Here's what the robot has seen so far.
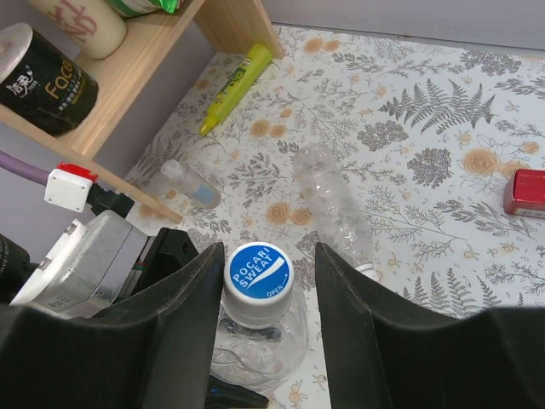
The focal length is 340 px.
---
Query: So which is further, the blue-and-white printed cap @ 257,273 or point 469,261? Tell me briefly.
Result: It would be point 469,261.
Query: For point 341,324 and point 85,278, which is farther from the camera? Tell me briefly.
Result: Point 85,278 is the farther one.
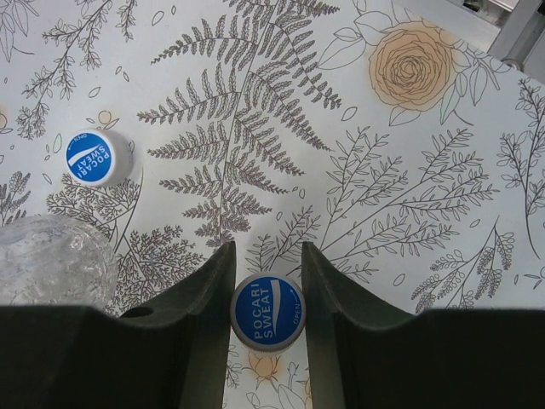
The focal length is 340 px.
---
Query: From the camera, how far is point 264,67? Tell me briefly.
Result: That's 16.8 cm.
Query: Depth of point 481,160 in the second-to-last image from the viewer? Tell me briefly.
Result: It's roughly 43.5 cm from the lens.
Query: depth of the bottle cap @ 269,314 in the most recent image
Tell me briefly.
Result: It's about 11.7 cm away.
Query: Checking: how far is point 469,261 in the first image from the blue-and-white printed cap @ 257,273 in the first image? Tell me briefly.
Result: I get 34.8 cm.
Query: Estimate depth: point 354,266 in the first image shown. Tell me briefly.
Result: It's 40.4 cm away.
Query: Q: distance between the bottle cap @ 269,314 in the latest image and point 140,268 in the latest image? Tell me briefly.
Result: Close to 10.3 cm.
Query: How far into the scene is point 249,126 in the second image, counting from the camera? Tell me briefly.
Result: Approximately 17.2 cm.
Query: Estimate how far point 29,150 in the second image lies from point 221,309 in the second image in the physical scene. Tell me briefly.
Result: Looks like 16.8 cm.
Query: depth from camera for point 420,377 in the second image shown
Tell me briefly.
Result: It's about 3.4 cm away.
